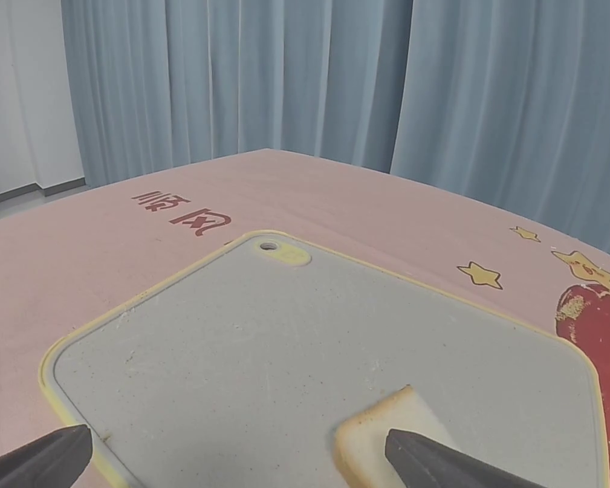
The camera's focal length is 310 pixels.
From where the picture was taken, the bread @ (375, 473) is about 86 millimetres away.
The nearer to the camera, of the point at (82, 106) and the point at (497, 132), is the point at (497, 132).
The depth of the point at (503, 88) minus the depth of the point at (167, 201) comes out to 417 millimetres.
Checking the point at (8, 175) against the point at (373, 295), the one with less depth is the point at (373, 295).
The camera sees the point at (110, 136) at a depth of 2064 millimetres.
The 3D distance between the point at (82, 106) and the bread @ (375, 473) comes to 3186 millimetres.
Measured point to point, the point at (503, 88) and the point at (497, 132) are 116 millimetres apart.
